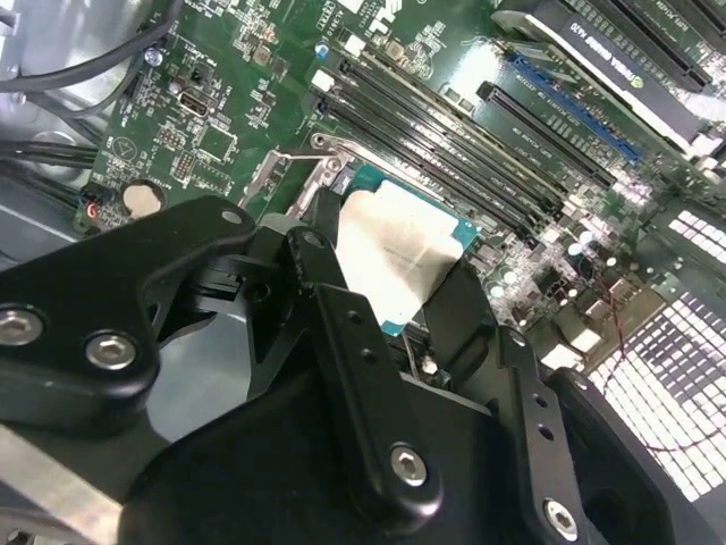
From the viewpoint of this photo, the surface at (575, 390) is 0.11 m away.
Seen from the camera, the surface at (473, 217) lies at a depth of 0.26 m.
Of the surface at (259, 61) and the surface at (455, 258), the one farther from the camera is the surface at (259, 61).
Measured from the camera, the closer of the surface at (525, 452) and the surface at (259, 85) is the surface at (525, 452).
